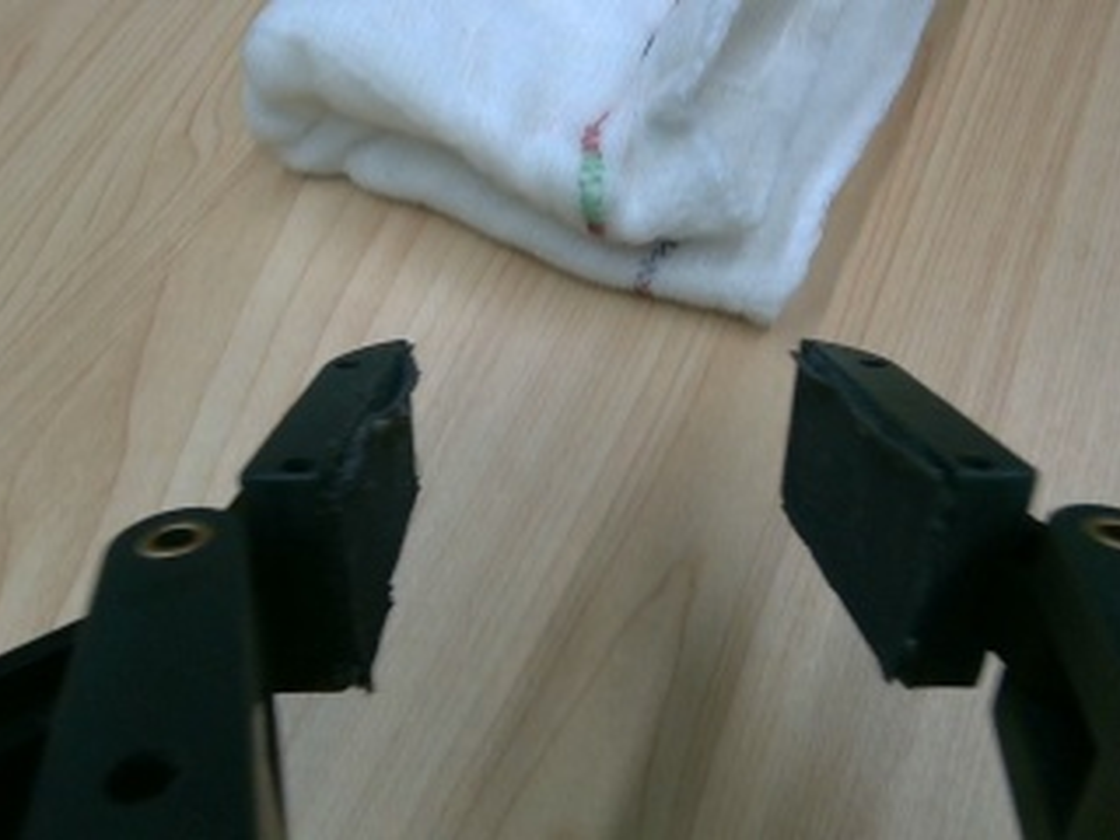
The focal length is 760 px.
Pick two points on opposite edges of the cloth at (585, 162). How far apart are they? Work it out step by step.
True span ≈ 13.0 cm
Opposite edges: (285, 162), (855, 162)
Span in the image = 855 − 285 = 570 px
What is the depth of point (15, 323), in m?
0.176
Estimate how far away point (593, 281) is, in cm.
16.2
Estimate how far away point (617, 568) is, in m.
0.136
